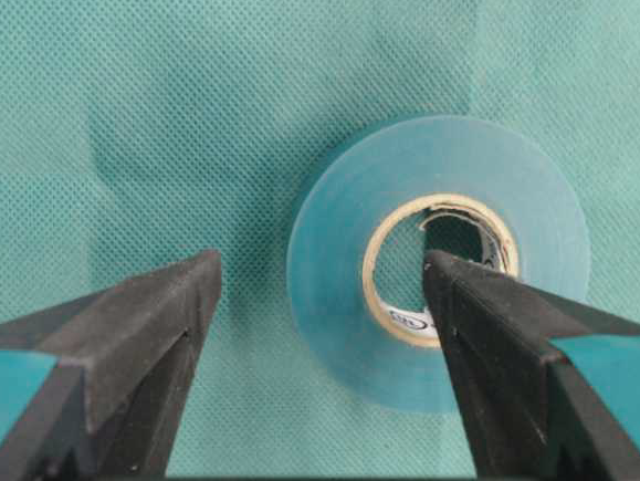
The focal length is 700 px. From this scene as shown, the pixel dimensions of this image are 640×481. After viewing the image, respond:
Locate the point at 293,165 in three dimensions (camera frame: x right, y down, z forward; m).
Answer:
(-0.006, -0.018, 0.171)

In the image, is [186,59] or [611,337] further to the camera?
[186,59]

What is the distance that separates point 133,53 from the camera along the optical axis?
16.2 cm

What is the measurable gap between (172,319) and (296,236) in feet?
0.13

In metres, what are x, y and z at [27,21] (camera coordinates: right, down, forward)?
(-0.067, -0.050, 0.158)

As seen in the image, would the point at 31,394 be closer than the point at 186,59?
Yes

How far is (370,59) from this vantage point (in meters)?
0.17

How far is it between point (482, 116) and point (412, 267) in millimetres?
41

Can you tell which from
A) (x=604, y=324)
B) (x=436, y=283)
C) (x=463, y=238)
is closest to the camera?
(x=604, y=324)

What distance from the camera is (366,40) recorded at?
0.17m

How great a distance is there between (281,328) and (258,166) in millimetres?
42

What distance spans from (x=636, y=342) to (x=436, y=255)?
0.07m

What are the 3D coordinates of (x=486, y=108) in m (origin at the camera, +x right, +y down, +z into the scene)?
(0.041, -0.032, 0.174)

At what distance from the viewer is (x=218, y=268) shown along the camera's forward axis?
169 mm

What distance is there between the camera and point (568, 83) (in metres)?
0.17

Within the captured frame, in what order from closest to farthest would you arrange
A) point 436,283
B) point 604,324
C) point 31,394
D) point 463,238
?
point 31,394
point 604,324
point 436,283
point 463,238

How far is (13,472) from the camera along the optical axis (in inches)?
2.83

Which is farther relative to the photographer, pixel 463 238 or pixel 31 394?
pixel 463 238

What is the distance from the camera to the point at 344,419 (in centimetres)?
18.6

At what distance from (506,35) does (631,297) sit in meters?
0.08

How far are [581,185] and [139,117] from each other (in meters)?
0.11

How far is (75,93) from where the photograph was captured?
0.534 feet

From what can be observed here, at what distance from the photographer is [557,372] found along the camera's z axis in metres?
0.09
